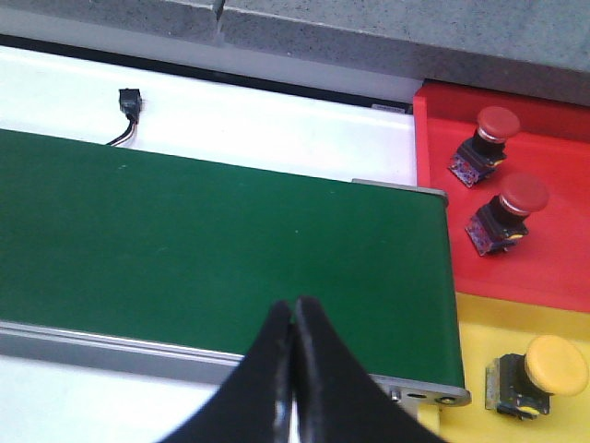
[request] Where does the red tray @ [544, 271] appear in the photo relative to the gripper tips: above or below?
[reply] Above
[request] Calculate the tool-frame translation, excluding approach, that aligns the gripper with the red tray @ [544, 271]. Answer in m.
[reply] Right: 0.220 meters, then down: 0.123 meters
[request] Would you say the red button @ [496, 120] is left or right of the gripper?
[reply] Right
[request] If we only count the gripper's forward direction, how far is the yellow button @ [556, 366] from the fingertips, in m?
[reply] ~0.133 meters
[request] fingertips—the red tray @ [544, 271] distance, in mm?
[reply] ~368 millimeters
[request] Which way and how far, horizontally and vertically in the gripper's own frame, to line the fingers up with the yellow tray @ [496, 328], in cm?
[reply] Right: 16.2 centimeters, then down: 14.9 centimeters
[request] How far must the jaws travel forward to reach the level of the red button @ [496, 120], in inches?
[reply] ~12.4 inches
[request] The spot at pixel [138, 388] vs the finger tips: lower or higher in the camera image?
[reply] Lower
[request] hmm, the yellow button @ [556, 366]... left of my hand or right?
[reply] Right
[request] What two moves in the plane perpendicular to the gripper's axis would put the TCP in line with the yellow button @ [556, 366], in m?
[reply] Right: 0.158 meters, then down: 0.117 meters
